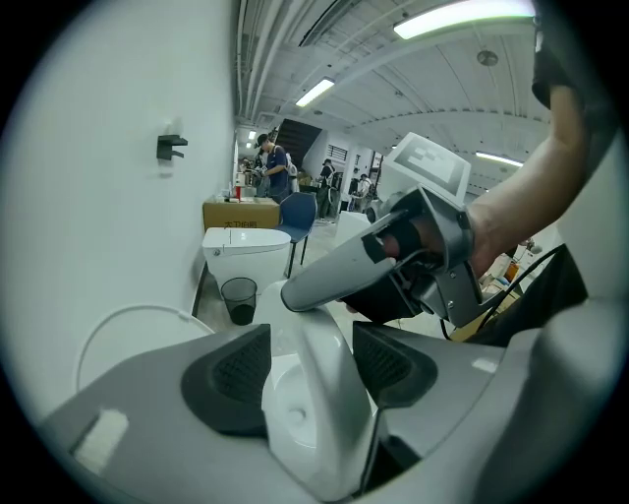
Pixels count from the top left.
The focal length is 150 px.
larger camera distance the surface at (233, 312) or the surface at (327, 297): The surface at (233, 312)
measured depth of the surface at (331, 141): 3.96 m
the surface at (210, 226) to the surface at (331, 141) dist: 4.37 m
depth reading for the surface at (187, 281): 0.80 m
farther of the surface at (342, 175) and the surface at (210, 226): The surface at (342, 175)
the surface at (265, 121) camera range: 3.31 m
